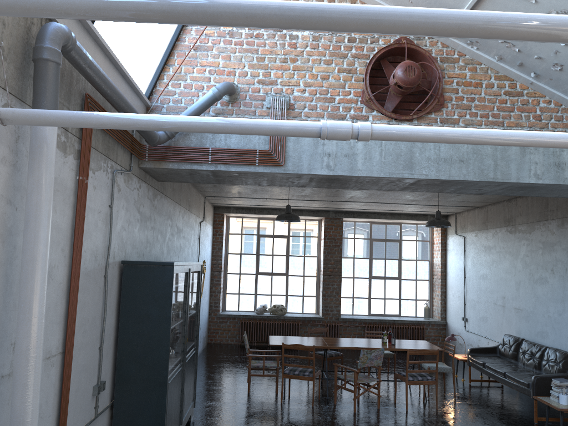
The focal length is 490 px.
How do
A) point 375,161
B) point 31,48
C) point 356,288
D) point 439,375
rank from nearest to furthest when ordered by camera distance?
point 31,48 → point 375,161 → point 439,375 → point 356,288

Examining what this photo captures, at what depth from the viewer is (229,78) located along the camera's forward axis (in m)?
6.21

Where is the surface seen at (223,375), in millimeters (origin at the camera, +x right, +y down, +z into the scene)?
(-1234, 3325, 10082)

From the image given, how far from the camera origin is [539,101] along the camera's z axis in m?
6.32

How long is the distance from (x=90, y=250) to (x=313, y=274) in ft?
36.0

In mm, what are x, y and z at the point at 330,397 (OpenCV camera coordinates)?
(817, 3254, 8679)

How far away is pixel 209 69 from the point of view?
20.4ft

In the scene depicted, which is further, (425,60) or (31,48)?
(425,60)

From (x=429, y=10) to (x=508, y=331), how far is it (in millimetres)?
10458

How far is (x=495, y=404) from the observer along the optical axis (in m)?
8.62

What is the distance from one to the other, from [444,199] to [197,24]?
10.5 meters

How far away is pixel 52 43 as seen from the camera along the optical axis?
121 inches

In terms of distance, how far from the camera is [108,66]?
468cm

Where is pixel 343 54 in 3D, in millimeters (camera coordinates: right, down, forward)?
(756, -2033, 6293)

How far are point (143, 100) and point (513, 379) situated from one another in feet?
23.9

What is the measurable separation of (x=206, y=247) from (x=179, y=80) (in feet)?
23.2

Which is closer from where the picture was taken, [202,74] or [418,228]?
[202,74]

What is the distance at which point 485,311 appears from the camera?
11.7 m

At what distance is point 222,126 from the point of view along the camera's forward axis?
279cm

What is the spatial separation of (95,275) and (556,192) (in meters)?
5.96

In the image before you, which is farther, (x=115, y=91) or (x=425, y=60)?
(x=425, y=60)

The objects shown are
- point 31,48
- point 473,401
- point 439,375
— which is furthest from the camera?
point 439,375

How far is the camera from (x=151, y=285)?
5.30m
